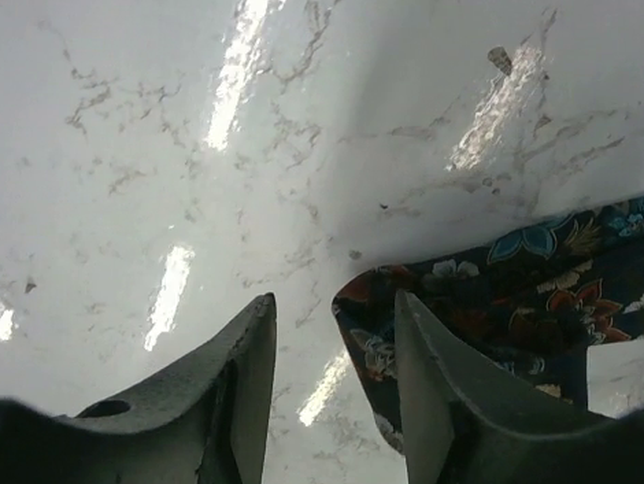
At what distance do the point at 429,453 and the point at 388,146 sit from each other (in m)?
0.129

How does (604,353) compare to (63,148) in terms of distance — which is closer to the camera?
(63,148)

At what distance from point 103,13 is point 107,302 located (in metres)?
0.132

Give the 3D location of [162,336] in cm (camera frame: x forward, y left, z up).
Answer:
(26.4, 7.8, -4.6)

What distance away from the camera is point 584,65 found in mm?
173

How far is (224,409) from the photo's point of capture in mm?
81

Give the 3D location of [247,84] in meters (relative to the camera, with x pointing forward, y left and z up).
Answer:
(0.188, 0.026, 0.055)

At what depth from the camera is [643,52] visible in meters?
0.168

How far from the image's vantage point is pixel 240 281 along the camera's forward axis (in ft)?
0.787

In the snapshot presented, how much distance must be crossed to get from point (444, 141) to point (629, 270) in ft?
0.295

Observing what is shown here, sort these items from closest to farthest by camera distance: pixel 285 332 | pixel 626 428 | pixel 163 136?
pixel 626 428
pixel 163 136
pixel 285 332

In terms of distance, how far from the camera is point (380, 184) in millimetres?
205

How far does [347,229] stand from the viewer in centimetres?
21.8

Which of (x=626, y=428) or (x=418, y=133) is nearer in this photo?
(x=626, y=428)

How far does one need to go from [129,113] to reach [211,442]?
15.7 cm

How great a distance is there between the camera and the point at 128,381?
286 mm

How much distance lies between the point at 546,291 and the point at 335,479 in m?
0.182

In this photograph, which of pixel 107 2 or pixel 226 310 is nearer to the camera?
pixel 107 2

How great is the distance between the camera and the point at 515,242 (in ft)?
0.678

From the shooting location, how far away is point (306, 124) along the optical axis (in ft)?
0.638

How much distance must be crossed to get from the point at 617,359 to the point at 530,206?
98mm

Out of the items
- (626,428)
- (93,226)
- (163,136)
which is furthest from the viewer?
(93,226)

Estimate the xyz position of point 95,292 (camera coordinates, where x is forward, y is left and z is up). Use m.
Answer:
(0.252, 0.105, -0.023)
